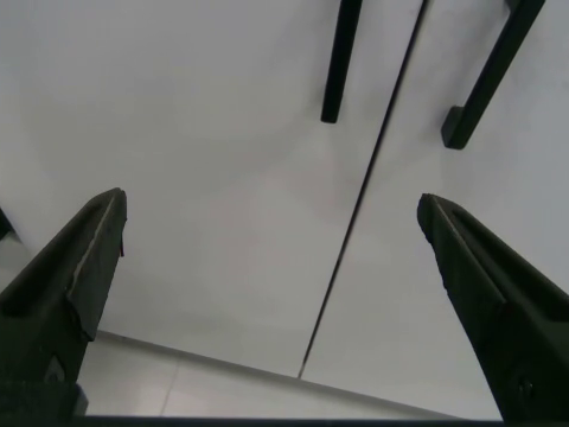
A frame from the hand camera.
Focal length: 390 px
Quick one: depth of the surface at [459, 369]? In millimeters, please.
The camera is 493 mm from the surface at [459, 369].
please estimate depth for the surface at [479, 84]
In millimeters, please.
Around 232 mm.
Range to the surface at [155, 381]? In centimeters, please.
Looks like 66.5 cm.
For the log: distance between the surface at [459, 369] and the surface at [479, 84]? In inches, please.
That's roughly 15.2 in.
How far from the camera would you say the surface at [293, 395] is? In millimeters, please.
Around 669 mm.
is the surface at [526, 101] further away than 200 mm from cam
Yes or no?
yes
